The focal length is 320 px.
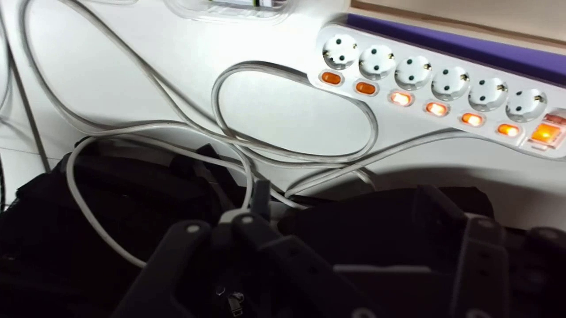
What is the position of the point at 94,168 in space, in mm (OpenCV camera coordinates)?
(-285, 12, 486)

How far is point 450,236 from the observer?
133 mm

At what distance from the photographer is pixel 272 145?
18.87 inches

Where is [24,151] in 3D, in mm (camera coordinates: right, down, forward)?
(-457, -16, 572)

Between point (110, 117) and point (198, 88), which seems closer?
point (198, 88)

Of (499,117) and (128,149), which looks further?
(128,149)

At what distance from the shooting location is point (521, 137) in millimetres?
371

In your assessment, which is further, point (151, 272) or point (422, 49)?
point (422, 49)

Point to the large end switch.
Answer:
(545, 133)

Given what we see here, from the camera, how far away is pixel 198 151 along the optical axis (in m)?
0.504

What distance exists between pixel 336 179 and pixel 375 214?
0.090 metres

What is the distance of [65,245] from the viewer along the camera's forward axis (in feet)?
1.427

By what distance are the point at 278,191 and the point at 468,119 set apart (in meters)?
0.280

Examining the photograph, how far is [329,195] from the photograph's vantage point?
0.499 meters

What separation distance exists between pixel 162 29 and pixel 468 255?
444mm

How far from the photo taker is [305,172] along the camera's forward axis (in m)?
0.491

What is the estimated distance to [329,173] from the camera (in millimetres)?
480

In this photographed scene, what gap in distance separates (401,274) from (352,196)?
0.403 m
